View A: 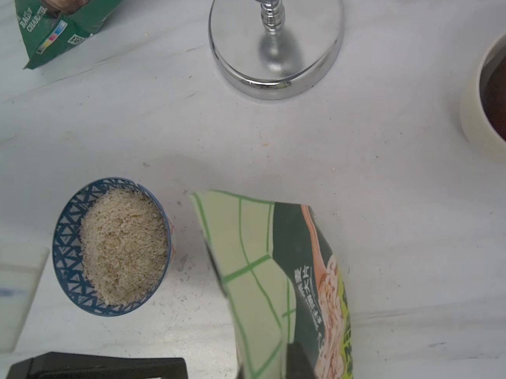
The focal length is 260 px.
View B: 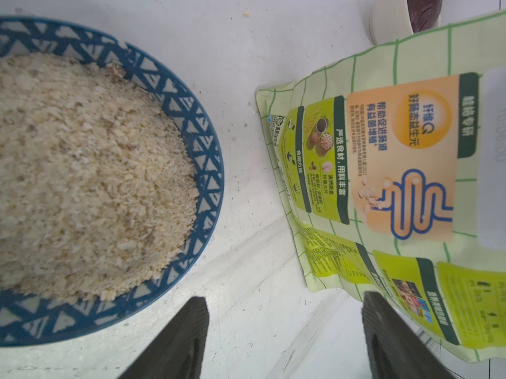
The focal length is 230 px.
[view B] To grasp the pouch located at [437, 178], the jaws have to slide right.
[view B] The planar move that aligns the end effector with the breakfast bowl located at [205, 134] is 4 cm left and 5 cm up.
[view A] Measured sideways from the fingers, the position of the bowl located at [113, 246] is 15 cm left.
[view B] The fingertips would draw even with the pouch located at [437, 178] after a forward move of 3 cm.
